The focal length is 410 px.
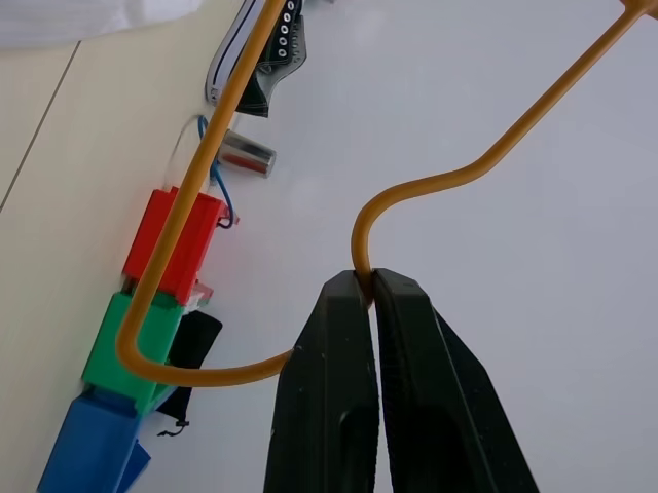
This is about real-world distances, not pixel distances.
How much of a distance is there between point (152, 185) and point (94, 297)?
0.136 meters

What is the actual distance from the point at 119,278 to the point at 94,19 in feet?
0.949

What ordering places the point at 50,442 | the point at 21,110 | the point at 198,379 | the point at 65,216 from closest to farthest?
1. the point at 198,379
2. the point at 21,110
3. the point at 65,216
4. the point at 50,442

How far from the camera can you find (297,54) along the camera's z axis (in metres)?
0.553

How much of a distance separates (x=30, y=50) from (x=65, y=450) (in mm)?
420

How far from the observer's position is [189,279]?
1.478 feet

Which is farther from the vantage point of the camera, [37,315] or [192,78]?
[192,78]

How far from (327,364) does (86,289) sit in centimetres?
40.1

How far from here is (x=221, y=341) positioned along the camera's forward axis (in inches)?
25.57

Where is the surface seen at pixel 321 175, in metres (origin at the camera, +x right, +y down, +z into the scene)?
(-0.004, -0.120, 0.685)

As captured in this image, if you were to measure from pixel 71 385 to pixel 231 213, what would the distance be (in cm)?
25.8

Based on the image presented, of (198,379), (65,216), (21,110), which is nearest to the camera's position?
(198,379)

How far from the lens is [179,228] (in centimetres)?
9.5

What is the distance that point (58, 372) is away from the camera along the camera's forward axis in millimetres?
393

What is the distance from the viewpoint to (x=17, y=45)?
20.9 cm

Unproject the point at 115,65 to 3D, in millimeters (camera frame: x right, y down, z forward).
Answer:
(-156, -135, 299)

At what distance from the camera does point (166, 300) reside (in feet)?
1.498

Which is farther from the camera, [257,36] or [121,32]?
[121,32]

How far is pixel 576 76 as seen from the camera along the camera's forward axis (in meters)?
0.111

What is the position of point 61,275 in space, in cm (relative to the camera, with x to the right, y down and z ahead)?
(-22.0, 2.5, 33.5)

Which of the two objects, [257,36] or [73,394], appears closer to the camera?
[257,36]

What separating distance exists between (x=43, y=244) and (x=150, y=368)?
0.264 m

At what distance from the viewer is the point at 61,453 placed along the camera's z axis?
44.1 cm
